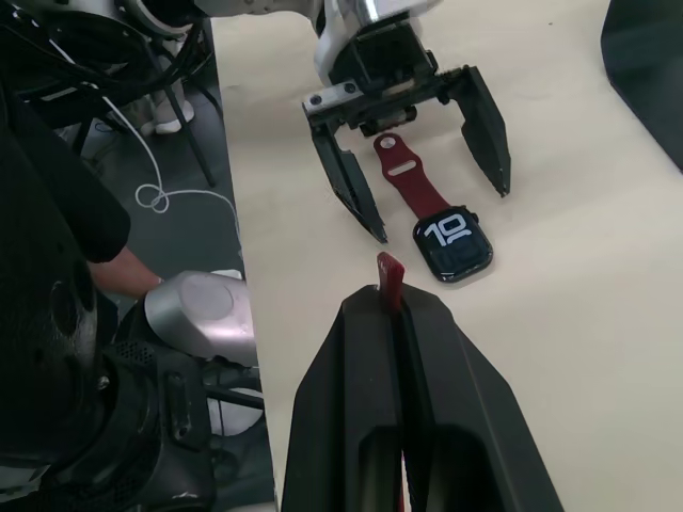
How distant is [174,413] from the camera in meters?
0.287

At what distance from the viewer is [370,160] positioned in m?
0.290

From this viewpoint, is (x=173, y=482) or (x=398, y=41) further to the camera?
(x=173, y=482)

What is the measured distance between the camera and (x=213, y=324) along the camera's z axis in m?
0.395

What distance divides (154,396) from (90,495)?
0.064 m

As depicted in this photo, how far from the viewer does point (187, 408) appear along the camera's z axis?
0.983 ft

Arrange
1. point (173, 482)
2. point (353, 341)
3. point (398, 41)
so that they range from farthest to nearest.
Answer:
point (173, 482) > point (398, 41) > point (353, 341)

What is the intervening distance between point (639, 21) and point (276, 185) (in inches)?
9.97

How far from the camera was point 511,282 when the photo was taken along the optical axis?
21.9cm

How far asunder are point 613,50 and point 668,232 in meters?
0.137

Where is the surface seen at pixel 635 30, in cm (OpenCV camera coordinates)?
(18.3, -14.2, 26.3)

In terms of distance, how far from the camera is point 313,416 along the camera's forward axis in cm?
6.3

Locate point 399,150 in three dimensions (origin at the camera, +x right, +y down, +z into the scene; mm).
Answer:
(37, -70, 283)

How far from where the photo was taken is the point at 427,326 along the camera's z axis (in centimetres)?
7.3

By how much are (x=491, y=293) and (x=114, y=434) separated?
0.736 feet

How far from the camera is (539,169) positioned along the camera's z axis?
0.253m

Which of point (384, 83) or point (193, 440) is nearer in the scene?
point (384, 83)

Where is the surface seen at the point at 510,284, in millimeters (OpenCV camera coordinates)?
(86, 14, 219)

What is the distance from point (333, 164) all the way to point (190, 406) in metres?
0.201

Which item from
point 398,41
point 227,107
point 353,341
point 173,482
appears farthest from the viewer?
point 227,107

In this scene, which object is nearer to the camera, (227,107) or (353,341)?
(353,341)

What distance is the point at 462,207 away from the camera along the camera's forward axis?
23.2 centimetres
